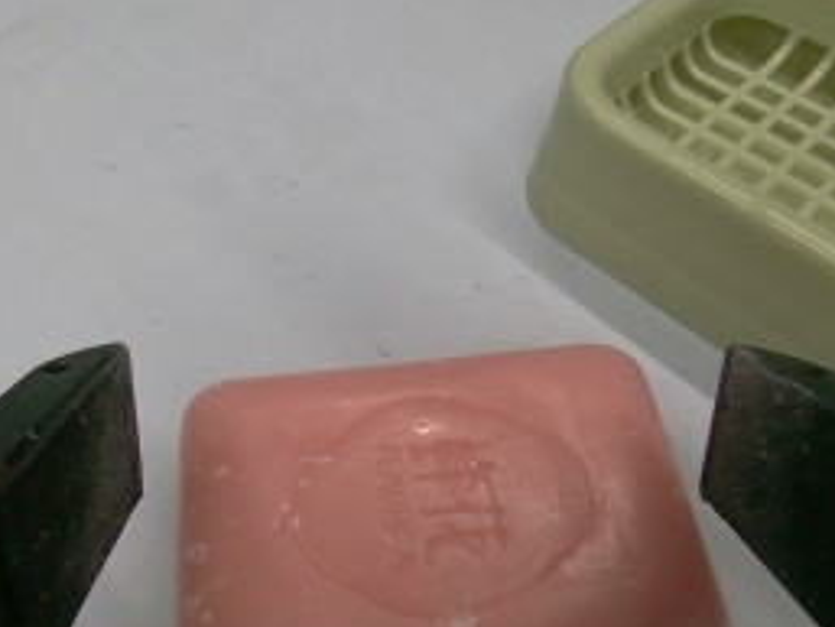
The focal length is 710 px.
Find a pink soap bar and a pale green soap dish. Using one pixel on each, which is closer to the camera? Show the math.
Pink soap bar: pixel (446, 560), depth ≈ 9.9 cm
Pale green soap dish: pixel (791, 170), depth ≈ 15.6 cm
Compare the depths: 9.9 < 15.6
Answer: pink soap bar
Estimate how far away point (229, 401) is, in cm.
11.3
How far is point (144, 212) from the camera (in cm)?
17.0
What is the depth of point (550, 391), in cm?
11.2
